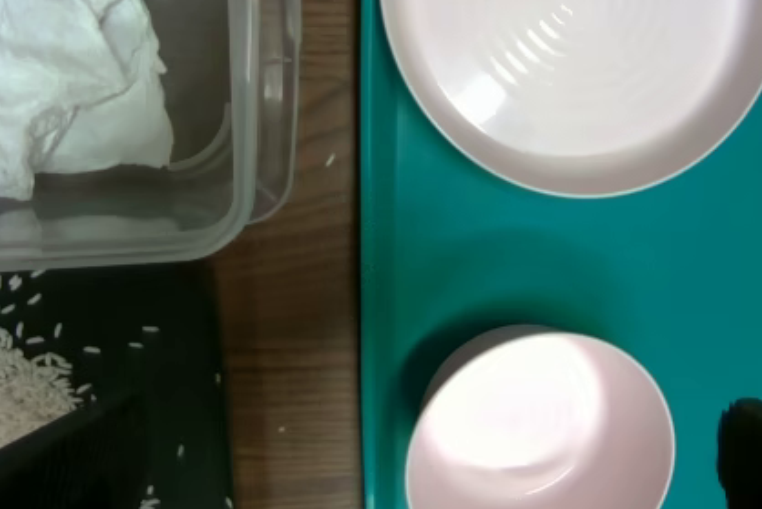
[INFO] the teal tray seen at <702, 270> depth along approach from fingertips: 0.190 m.
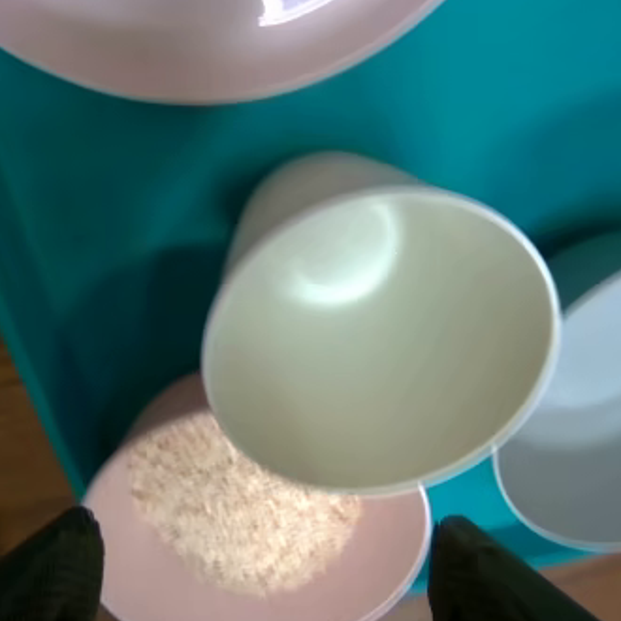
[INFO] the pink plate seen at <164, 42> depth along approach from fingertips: 0.121 m.
